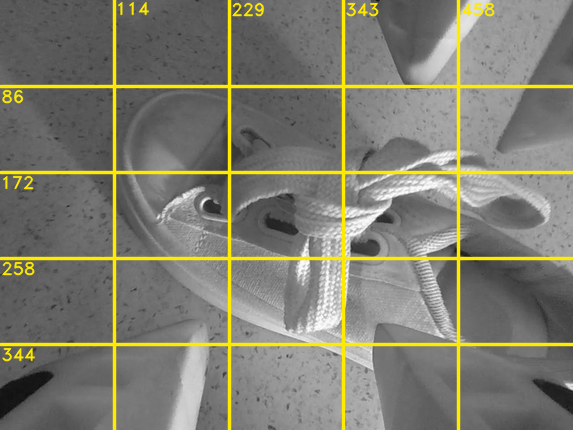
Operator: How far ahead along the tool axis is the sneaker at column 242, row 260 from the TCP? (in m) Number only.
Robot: 0.061
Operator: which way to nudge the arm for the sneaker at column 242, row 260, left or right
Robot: left
